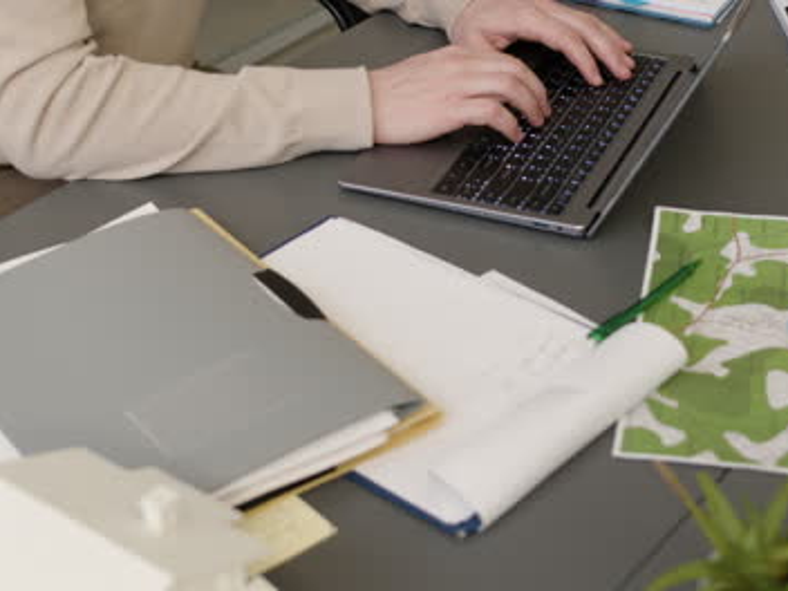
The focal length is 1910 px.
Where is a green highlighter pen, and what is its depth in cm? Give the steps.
Location: (643, 303)
Opposite edges: (592, 339), (699, 263)
Size in pixels = sqrt((699 - 592)^2 + (339 - 263)^2) = 131 px
Real size ≈ 10.6 cm
Distance from the camera = focal length * real size / size in pixels = 1910 * 10.6 / 131 = 154.5 cm
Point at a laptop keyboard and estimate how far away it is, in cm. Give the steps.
Location: (551, 142)
Opposite edges: (468, 200), (663, 59)
Size in pixels = sqrt((663 - 468)^2 + (200 - 59)^2) = 241 px
Real size ≈ 21.6 cm
Distance from the camera = focal length * real size / size in pixels = 1910 * 21.6 / 241 = 171.2 cm
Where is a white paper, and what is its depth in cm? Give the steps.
Location: (442, 354)
Opposite edges: (325, 224), (554, 466)
Size in pixels = sqrt((554 - 325)^2 + (466 - 224)^2) = 333 px
Real size ≈ 26.5 cm
Distance from the camera = focal length * real size / size in pixels = 1910 * 26.5 / 333 = 152.0 cm
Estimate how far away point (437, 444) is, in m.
1.422
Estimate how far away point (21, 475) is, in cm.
124.6
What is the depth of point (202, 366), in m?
1.427
